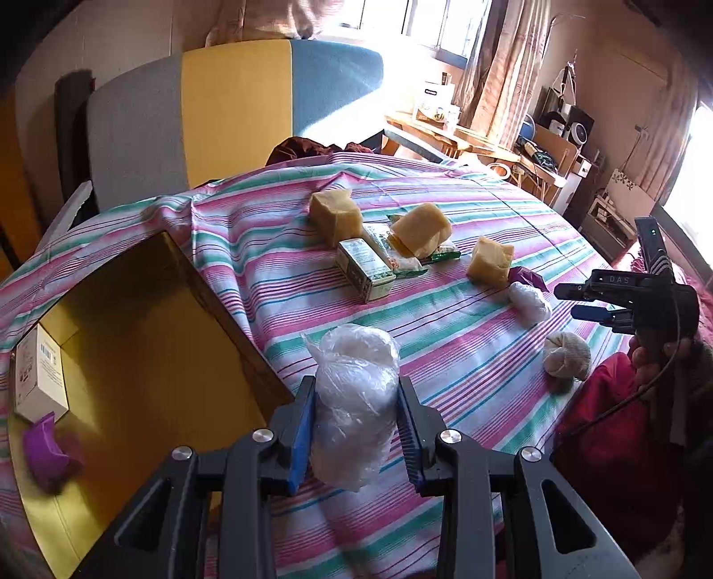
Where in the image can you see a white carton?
(38,379)

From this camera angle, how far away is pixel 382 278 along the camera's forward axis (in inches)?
10.65

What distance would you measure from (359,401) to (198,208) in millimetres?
402

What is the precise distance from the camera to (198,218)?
12.99 inches

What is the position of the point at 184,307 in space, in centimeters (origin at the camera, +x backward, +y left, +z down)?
(-24.9, 17.9, -0.4)

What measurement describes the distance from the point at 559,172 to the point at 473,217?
193.5 cm

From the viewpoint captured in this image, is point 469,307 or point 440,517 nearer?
point 440,517

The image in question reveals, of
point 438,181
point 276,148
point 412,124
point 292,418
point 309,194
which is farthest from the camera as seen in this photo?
point 412,124

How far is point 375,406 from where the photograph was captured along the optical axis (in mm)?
106

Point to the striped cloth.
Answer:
(468,356)

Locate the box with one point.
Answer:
[147,348]

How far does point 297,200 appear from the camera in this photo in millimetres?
408

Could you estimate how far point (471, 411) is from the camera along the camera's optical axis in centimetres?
21.8

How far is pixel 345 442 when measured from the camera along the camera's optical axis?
0.104 meters

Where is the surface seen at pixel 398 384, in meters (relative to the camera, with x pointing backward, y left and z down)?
(-0.115, -0.019, 0.031)

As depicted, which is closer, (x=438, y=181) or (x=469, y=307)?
(x=469, y=307)

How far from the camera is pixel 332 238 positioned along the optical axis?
1.064ft

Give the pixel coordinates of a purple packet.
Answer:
[46, 450]

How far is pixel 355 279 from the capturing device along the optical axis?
0.286 meters

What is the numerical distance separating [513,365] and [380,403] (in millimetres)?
221

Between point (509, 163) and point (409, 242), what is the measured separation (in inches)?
47.58
